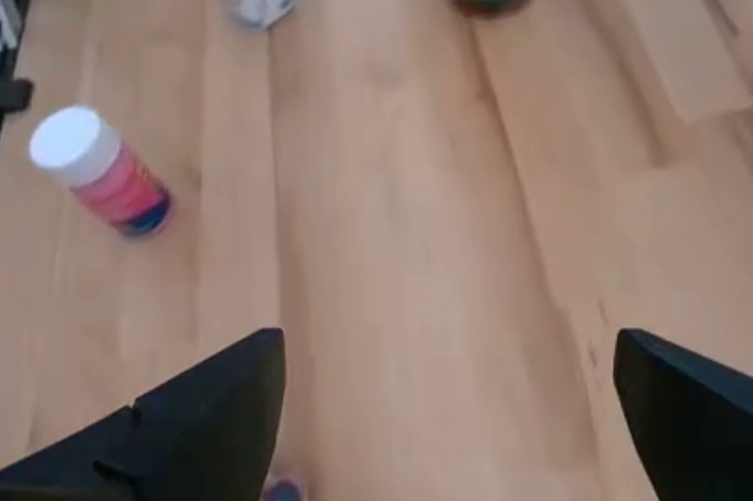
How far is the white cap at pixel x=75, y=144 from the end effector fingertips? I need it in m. The gap is 0.258 metres.
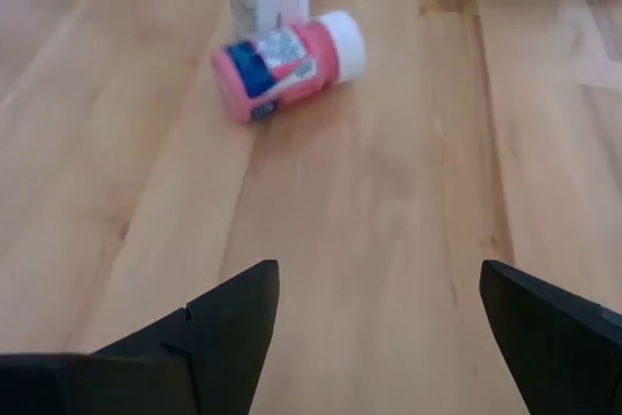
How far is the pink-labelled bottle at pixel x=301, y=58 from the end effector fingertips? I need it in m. The gap is 0.131 metres.
